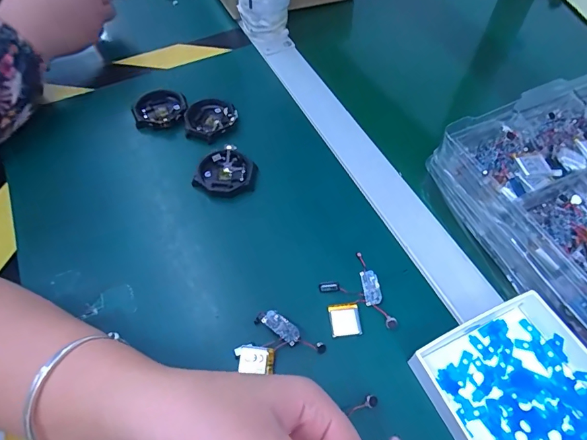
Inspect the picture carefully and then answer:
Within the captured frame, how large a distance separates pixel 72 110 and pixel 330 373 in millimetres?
374

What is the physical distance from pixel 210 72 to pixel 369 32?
2.110ft

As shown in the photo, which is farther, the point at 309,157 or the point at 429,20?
the point at 429,20

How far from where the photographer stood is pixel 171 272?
0.32 metres

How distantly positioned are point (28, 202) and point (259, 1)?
0.31 m

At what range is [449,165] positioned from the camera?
0.33 meters

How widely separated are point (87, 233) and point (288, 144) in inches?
8.63

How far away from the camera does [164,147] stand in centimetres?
39.5

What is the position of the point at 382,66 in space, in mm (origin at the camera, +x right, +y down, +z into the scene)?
(221, -383, 1012)

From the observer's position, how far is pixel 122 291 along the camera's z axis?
0.31 m

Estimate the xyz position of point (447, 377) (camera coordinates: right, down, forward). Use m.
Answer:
(0.104, 0.106, 0.273)

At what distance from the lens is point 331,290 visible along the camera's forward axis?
1.003ft

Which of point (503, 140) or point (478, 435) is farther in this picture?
point (503, 140)

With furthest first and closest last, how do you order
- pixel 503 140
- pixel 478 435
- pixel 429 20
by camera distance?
pixel 429 20 > pixel 503 140 > pixel 478 435

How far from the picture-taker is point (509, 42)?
2.308 ft

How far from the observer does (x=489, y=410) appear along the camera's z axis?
261 mm

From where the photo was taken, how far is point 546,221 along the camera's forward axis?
289 mm

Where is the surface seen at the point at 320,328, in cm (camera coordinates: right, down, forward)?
(1.9, 7.8, 28.9)

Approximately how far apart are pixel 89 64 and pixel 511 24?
2.167 ft

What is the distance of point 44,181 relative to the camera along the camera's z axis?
1.209ft

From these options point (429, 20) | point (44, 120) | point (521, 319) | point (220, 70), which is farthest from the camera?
point (429, 20)

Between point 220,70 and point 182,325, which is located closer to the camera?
point 182,325

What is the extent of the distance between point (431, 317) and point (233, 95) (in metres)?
0.33
